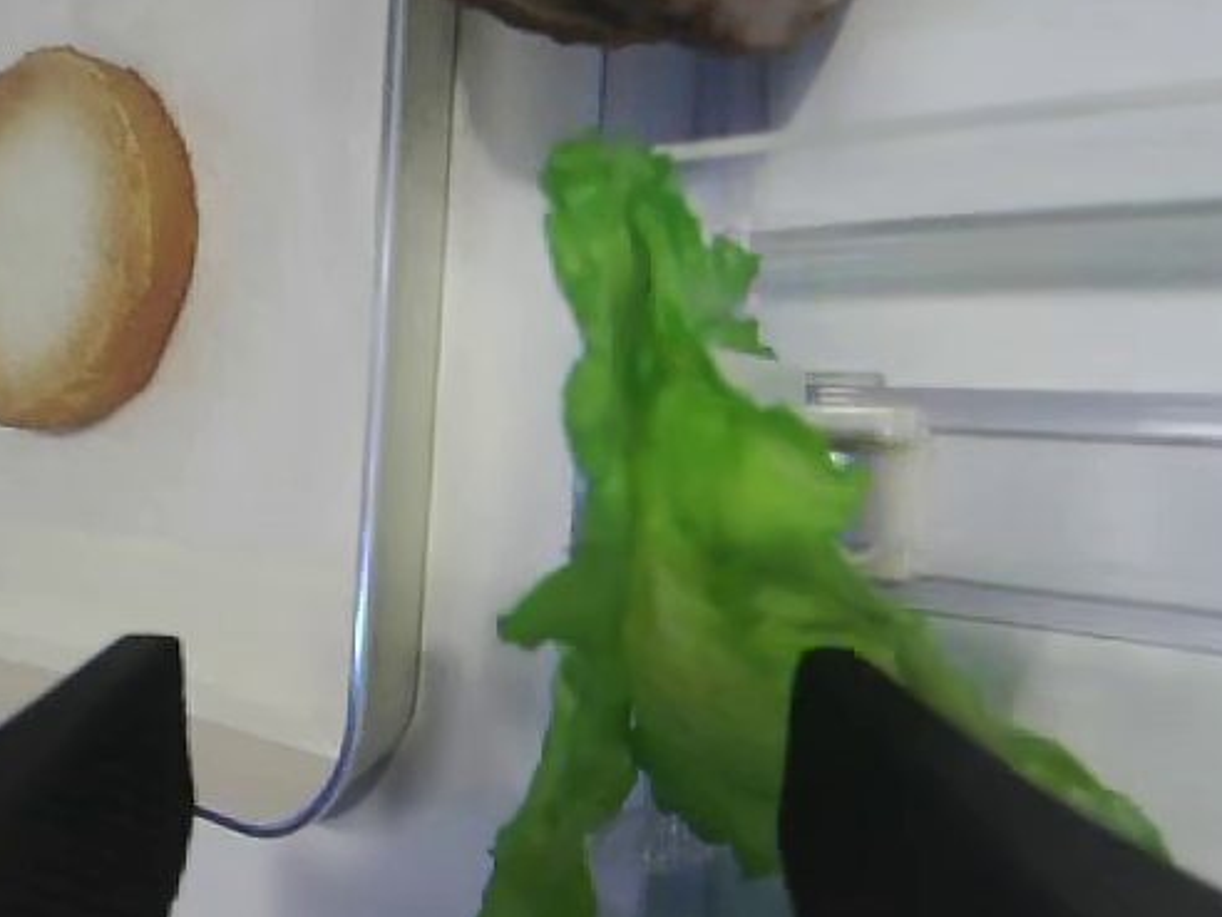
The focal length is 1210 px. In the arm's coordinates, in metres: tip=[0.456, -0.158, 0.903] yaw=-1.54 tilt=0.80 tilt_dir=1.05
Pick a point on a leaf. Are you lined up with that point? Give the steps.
Leaf: pixel (696, 495)
Spot straight below the gripper: (639, 672)
Gap right in the picture ≈ 0.019 m
Gap up in the picture ≈ 0.021 m
Picture right, in the arm's axes = (cos(yaw), sin(yaw)) = (cos(-1.54), sin(-1.54)) = (0.031, -1.000)
Picture up, in the arm's axes = (-sin(yaw), cos(yaw)) = (1.000, 0.031)
Move = gap right × picture right + gap up × picture up = 0.019 × (0.031, -1.000) + 0.021 × (1.000, 0.031) = (0.022, -0.018) m
New position = tip + move = (0.456, -0.158) + (0.022, -0.018) = (0.478, -0.176) m
Length of the move = √(0.022² + (-0.018)²) = 0.028 m
Lined up (within 0.02 m)? 0.028 ≥ 0.02, so no
